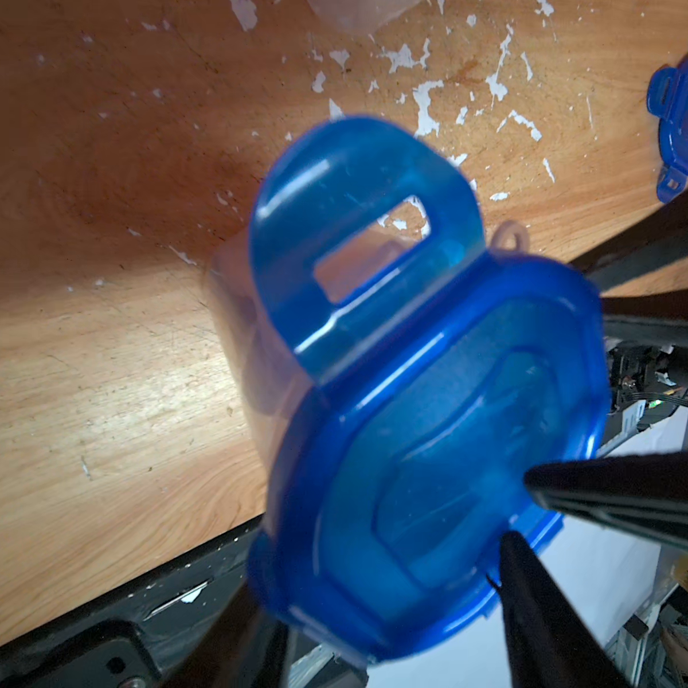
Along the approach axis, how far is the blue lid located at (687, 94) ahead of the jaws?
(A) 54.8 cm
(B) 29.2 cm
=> (B)
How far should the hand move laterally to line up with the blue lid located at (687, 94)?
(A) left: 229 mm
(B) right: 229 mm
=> (B)
